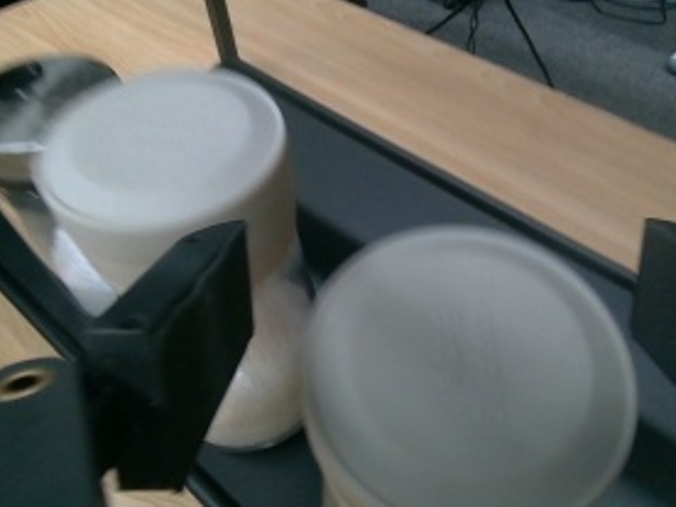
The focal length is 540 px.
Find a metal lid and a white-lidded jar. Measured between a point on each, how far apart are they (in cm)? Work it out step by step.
Metal lid: pixel (3, 108), depth ≈ 16.7 cm
White-lidded jar: pixel (473, 390), depth ≈ 8.3 cm
Gap in the image plane ≈ 14.8 cm
Depth gap = 16.7 - 8.3 = 8.4 cm
Straight-line distance = sqrt(gap in the image plane^2 + depth gap^2) = sqrt(14.8^2 + 8.4^2) = 17.0 cm
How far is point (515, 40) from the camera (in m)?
1.686
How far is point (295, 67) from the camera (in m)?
0.378
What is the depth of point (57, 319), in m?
0.231
